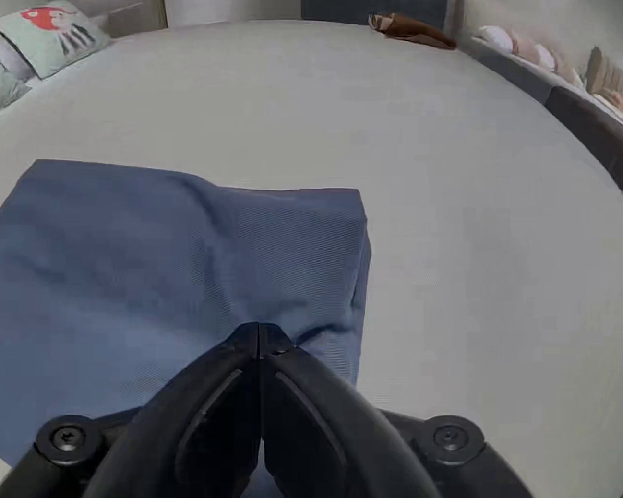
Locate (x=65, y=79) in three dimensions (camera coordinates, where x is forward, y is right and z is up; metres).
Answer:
(0.411, -0.640, 0.432)

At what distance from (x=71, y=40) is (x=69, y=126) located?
0.828 metres

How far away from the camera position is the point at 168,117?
246 millimetres

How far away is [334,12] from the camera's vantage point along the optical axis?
191.1cm

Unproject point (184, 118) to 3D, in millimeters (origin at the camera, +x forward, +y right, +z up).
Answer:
(245, -134, 138)

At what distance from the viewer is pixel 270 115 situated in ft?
0.838

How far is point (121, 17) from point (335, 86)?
2.269 meters

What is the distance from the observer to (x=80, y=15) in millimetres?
524

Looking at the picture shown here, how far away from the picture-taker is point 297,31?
645 mm

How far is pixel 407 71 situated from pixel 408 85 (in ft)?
0.308

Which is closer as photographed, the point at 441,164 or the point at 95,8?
the point at 441,164

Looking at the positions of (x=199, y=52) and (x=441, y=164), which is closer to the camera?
(x=441, y=164)

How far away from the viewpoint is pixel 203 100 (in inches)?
10.89

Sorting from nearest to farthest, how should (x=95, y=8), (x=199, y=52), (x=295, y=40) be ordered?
1. (x=199, y=52)
2. (x=295, y=40)
3. (x=95, y=8)

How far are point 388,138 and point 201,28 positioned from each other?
1.013 metres

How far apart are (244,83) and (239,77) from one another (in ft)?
0.124

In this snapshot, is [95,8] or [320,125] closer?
[320,125]

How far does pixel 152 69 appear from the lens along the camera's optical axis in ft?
1.235

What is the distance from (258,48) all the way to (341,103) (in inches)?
13.57

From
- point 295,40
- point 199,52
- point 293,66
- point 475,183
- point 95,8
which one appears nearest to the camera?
point 475,183

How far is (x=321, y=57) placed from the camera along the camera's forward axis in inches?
16.83

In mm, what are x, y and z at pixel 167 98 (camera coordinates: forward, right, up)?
(280, -182, 192)

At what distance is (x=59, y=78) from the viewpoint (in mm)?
426
